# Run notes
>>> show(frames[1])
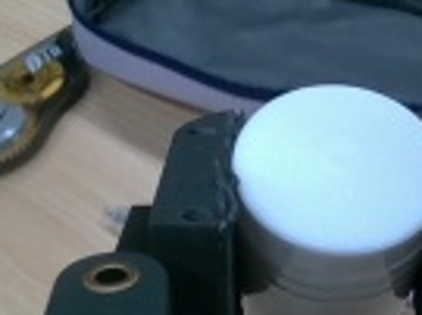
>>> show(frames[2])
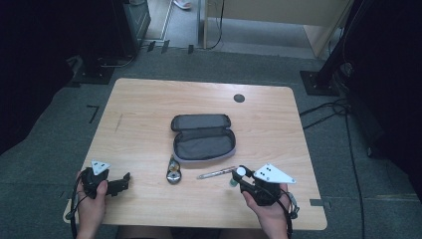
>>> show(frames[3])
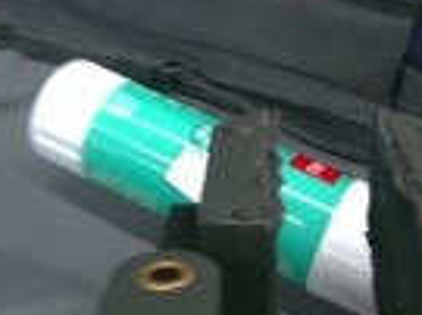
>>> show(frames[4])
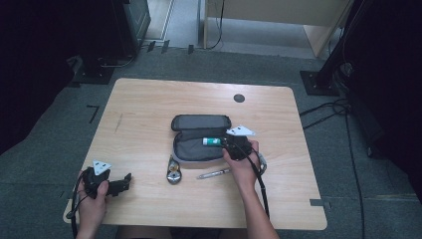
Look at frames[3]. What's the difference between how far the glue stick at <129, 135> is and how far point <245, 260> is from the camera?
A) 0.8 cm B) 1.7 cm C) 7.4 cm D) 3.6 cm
C) 7.4 cm
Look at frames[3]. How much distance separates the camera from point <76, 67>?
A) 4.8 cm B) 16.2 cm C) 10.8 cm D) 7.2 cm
B) 16.2 cm
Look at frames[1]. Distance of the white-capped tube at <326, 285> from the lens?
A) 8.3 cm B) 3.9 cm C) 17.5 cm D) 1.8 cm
A) 8.3 cm
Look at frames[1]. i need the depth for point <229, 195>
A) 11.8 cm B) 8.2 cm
B) 8.2 cm
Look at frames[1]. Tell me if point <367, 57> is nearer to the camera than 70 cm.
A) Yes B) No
A) Yes
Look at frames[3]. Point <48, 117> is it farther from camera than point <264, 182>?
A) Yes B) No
A) Yes
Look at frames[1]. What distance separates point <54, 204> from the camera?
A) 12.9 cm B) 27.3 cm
B) 27.3 cm
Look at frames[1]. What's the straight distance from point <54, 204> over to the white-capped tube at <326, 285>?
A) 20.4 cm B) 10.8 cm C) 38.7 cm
A) 20.4 cm
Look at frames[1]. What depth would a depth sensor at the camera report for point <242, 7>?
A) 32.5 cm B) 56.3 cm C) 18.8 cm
A) 32.5 cm
